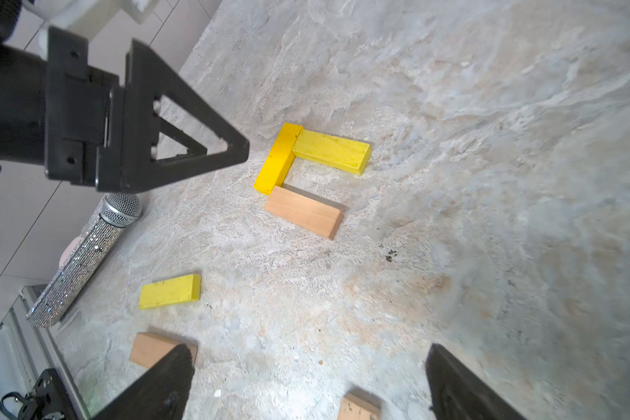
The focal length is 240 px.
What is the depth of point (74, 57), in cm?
11.8
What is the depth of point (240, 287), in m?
0.28
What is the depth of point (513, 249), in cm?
19.2
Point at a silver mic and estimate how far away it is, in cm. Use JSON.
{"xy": [121, 209], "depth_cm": 36.6}
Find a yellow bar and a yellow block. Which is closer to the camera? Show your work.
Yellow bar: at (280, 158), depth ≈ 30.1 cm
Yellow block: at (341, 153), depth ≈ 26.8 cm
Comparison: 26.8 < 30.1
Answer: yellow block
